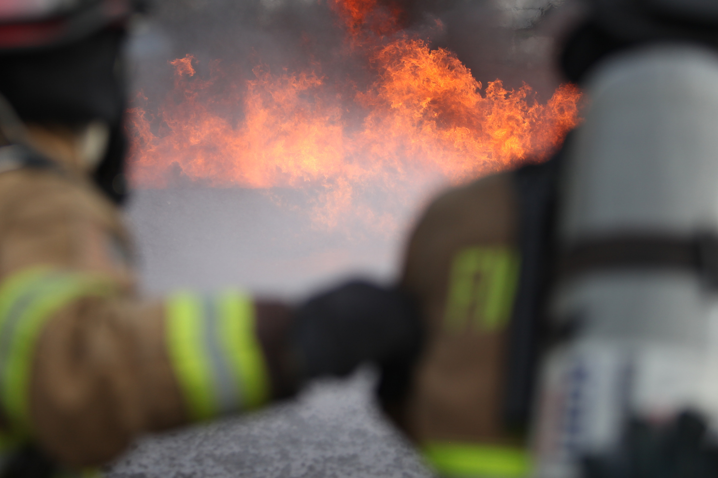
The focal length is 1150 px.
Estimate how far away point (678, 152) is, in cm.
121.5
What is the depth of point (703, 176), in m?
1.207
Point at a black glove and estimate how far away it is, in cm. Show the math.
Location: (355, 330)
Opposite edges: (292, 343), (419, 318)
Span in the image = sqrt((419 - 292)^2 + (343 - 318)^2) = 129 px
Real span: about 15.0 cm
Depth = focal length * real span / span in the image = 1150 * 15.0 / 129 = 133.7 cm
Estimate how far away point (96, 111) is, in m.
1.740
